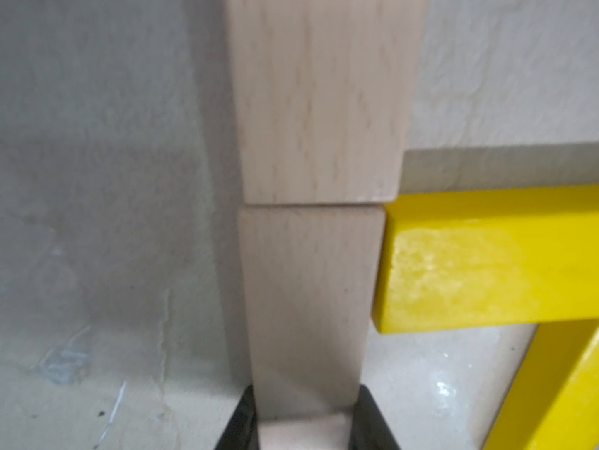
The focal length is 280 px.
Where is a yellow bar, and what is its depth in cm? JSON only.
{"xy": [564, 253], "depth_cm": 6.1}
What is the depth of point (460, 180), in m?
0.065
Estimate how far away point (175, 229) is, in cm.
6.6
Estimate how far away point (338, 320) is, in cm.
6.6
